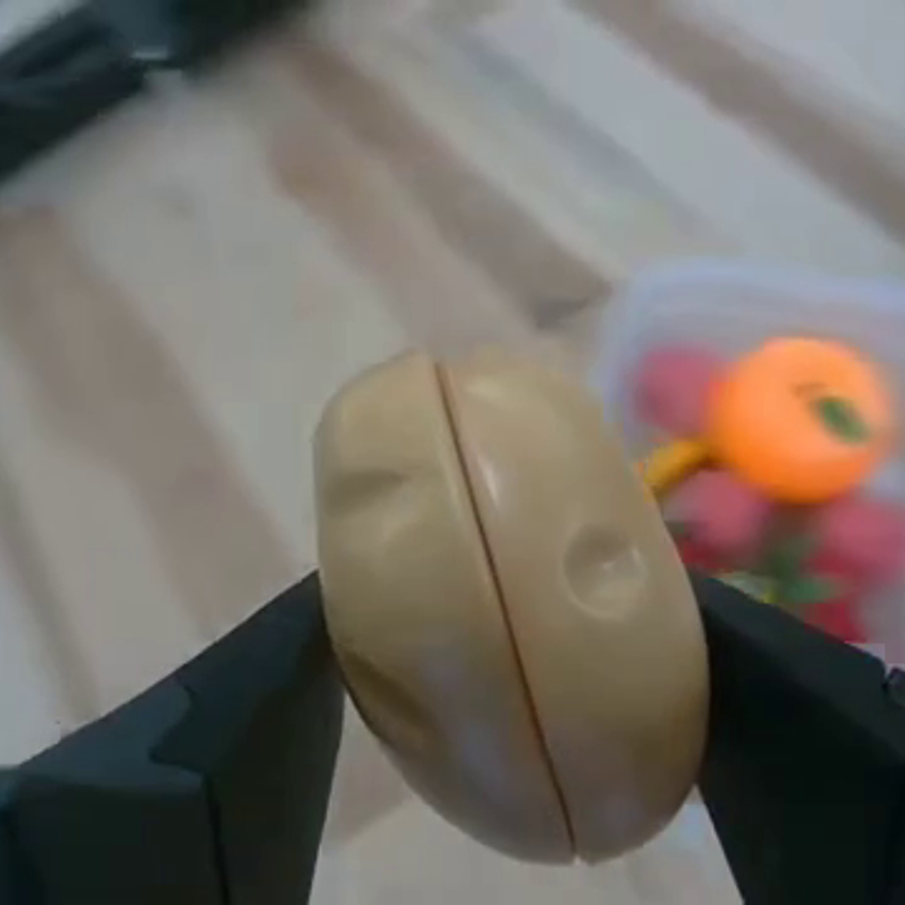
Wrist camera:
What's the physical length of the tan toy potato?
A. 55 millimetres
B. 105 millimetres
A.
I need the width of the tan toy potato.
A. 80 millimetres
B. 36 millimetres
C. 54 millimetres
B.
I'm trying to tell which is farther from the camera, the strawberry at <682, 368> or the tan toy potato.
A. the strawberry
B. the tan toy potato
A.
How far is the tan toy potato at <514, 624> from the strawberry at <682, 368>?
A. 72 millimetres
B. 127 millimetres
C. 223 millimetres
C.
